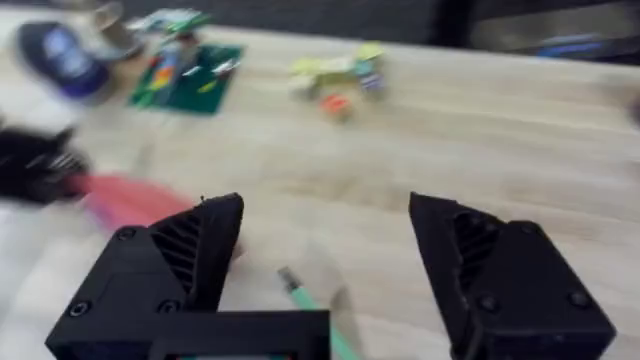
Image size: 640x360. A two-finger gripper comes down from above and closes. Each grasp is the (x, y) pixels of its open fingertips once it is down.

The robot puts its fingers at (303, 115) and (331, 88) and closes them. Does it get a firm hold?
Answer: No

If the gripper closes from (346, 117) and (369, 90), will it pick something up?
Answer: No

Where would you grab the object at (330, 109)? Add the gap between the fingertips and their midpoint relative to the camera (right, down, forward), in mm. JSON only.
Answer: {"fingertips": [[318, 115], [356, 111]], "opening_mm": 58, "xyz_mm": [20, -95, 566]}

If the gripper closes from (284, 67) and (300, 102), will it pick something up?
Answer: No

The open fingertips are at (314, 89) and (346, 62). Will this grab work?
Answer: No

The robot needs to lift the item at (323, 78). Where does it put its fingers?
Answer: [[291, 91], [322, 89]]

